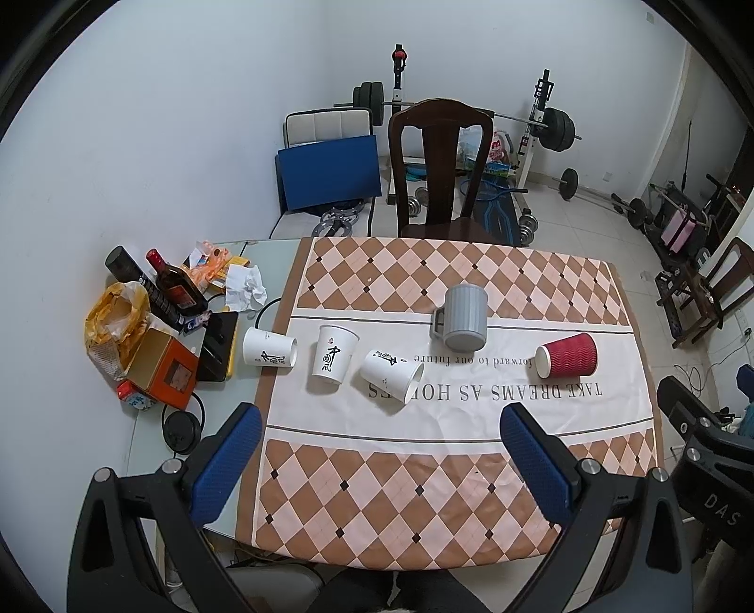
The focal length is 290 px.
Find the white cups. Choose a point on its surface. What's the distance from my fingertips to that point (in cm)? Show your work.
Where the fingertips would meet: pixel (379, 394), depth ~ 13.1 cm
White cups: pixel (332, 359), depth ~ 46.5 cm
Ahead = object depth - fingertip depth = 46.5 - 13.1 = 33.4 cm
Right of the fingertips ~ -7.6 cm
Down from the fingertips ~ 3.0 cm
Distance = sqrt(ahead**2 + right**2 + down**2) = sqrt(33.4**2 + (-7.6)**2 + 3.0**2) = 34.4 cm
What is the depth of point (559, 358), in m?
0.44
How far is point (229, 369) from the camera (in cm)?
50.0
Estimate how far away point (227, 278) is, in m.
0.61
